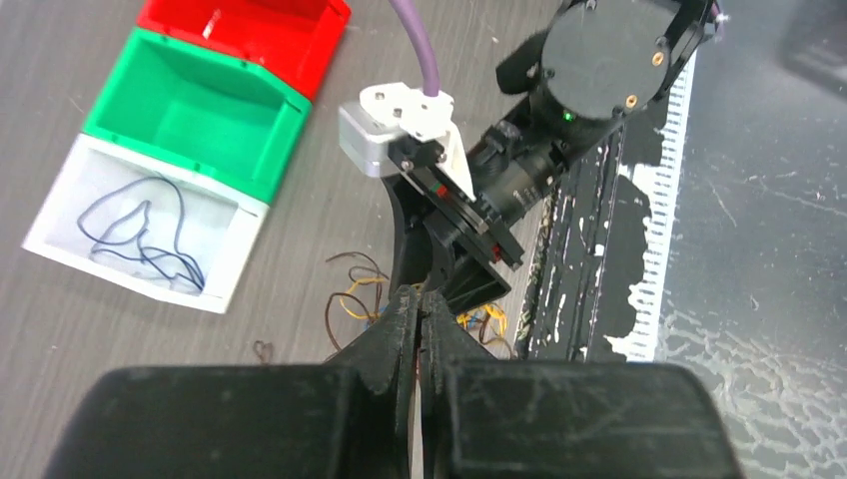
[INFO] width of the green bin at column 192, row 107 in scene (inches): 4.7
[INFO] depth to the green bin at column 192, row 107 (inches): 19.6
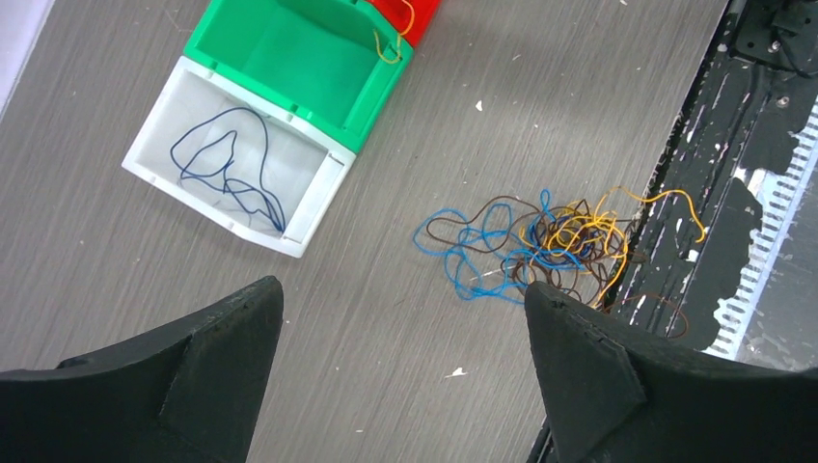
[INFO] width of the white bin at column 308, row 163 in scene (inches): 4.7
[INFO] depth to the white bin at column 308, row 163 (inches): 17.8
